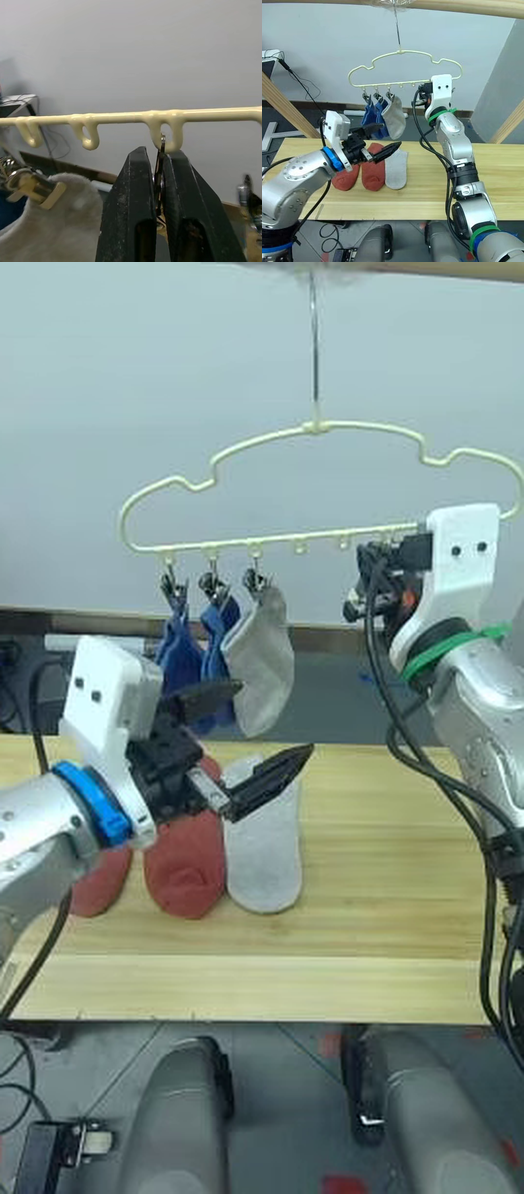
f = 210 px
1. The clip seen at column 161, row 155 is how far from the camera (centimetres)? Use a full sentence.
Relative to the camera, the clip seen at column 161, row 155 sits at a depth of 8.9 centimeters.
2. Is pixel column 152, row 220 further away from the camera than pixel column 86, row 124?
Nope
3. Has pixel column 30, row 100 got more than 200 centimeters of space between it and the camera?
Nope
